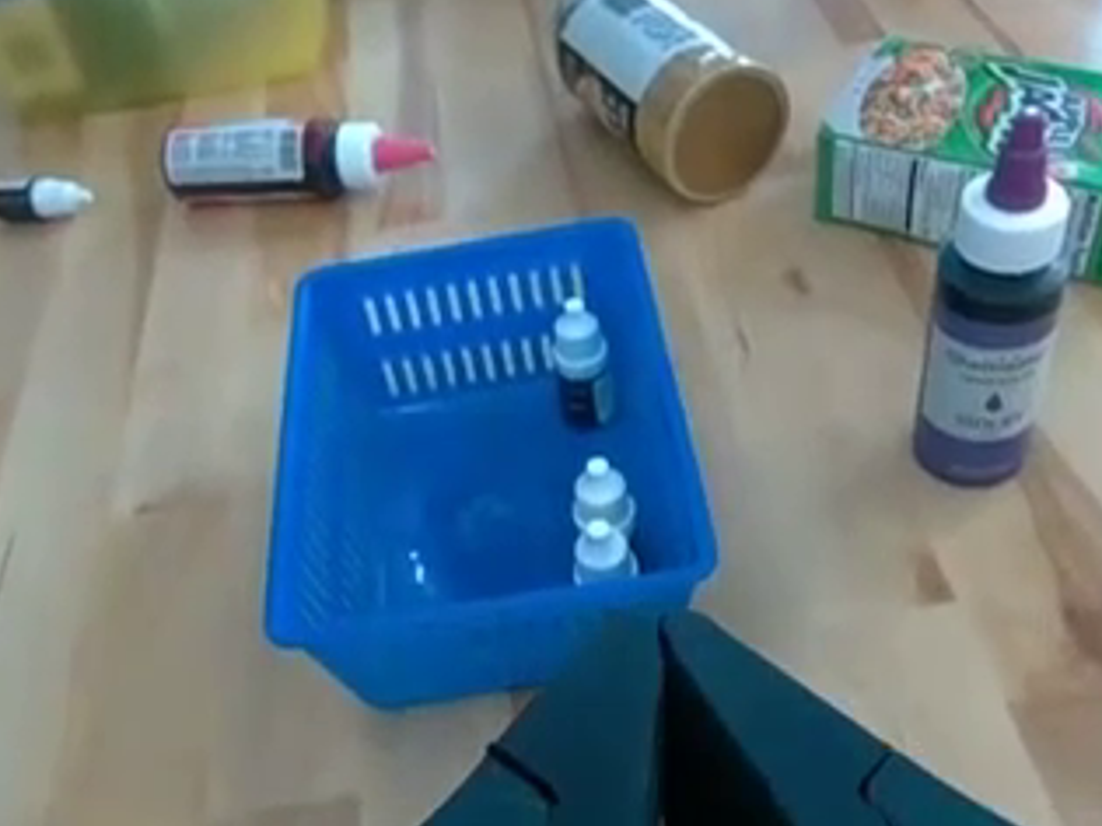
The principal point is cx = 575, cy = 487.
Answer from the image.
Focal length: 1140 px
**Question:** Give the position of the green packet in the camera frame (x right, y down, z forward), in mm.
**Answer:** (131, -135, 424)

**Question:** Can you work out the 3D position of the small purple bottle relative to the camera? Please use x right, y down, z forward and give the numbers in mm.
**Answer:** (115, -52, 299)

